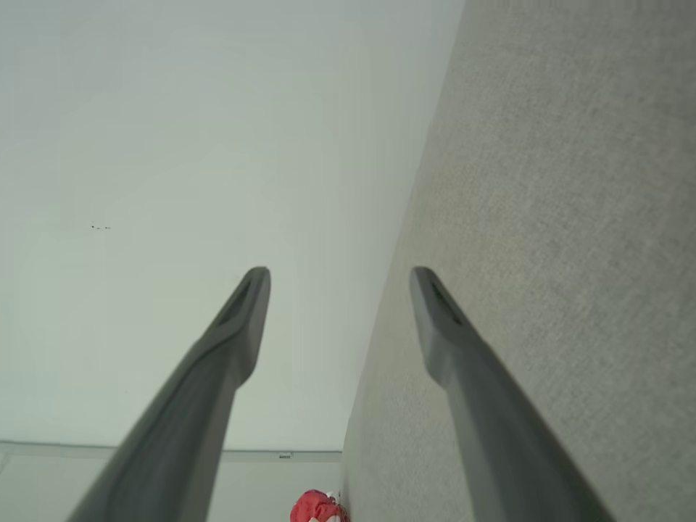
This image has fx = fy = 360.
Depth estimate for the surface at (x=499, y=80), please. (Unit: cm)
22.5 centimeters.
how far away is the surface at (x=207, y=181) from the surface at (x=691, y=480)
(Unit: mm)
Just about 636 millimeters.
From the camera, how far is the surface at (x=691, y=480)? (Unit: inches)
The depth is 4.3 inches.
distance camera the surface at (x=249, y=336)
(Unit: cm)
Roughly 8.8 centimeters.
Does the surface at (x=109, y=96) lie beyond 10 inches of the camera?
Yes
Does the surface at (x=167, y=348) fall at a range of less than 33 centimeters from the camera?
No
